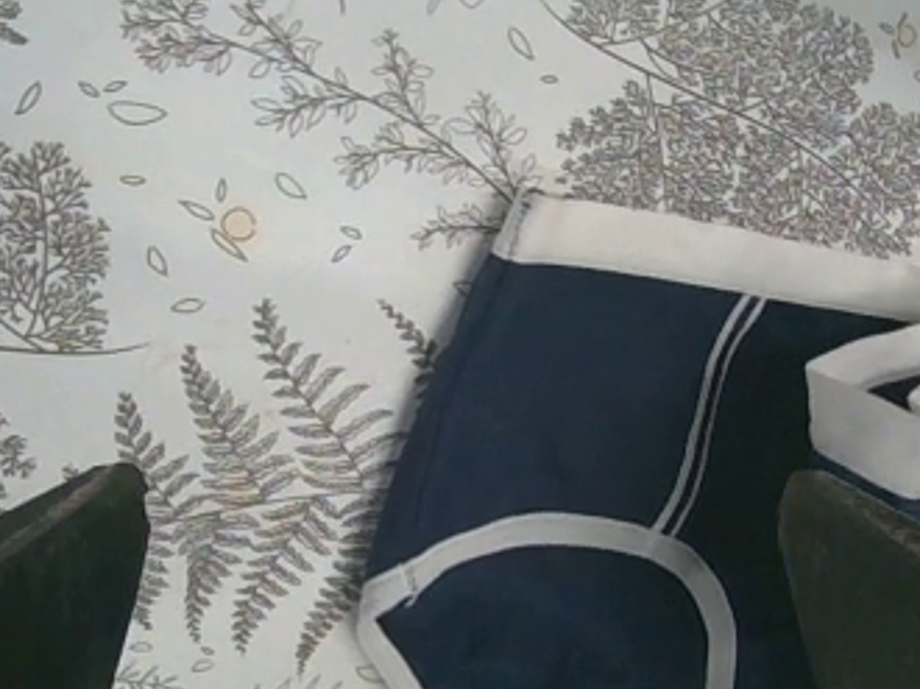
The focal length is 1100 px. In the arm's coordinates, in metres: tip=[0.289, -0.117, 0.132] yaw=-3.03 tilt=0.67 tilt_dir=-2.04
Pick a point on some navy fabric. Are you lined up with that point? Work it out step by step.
Navy fabric: at (558, 662)
Where the gripper would land if lowered vertically: (265, 293)
Gap right in the picture ≈ 0.077 m
Gap up in the picture ≈ -0.116 m
Picture right, in the arm's axes = (cos(yaw), sin(yaw)) = (cos(-3.03), sin(-3.03)) = (-0.994, -0.111)
Picture up, in the arm's axes = (-sin(yaw), cos(yaw)) = (0.111, -0.994)
Move = gap right × picture right + gap up × picture up = 0.077 × (-0.994, -0.111) + (-0.116) × (0.111, -0.994) = (-0.089, 0.107) m
Target = tip + move = (0.289, -0.117) + (-0.089, 0.107) = (0.200, -0.010) m
Length of the move = √((-0.089)² + 0.107²) = 0.139 m
Lined up (within 0.02 m)? 0.139 ≥ 0.02, so no
